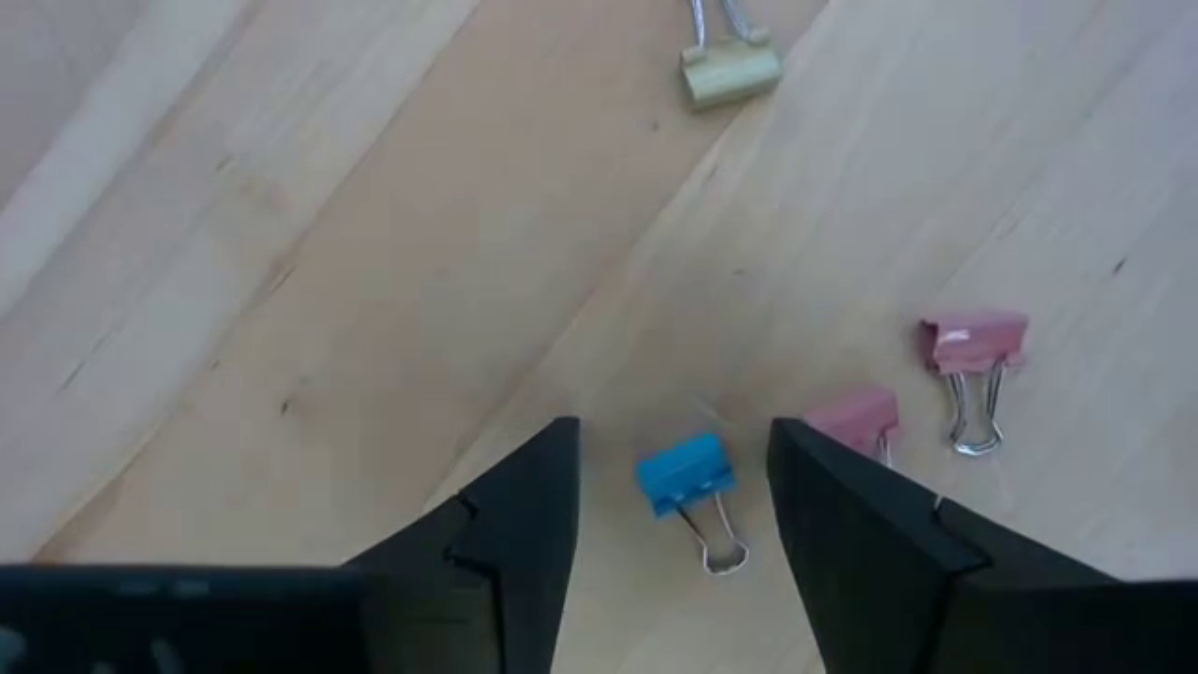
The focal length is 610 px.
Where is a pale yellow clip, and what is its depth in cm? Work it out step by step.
Location: (729, 73)
Opposite edges: (680, 55), (779, 55)
Span in the image = 779 − 680 = 99 px
True span ≈ 1.5 cm
Depth = focal length × true span / span in the image = 610 × 1.5 / 99 = 9.2 cm
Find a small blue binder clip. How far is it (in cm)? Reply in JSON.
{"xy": [684, 474], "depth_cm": 9.7}
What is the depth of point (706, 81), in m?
0.093
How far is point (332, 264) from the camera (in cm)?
9.7
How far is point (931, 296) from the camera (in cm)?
9.5
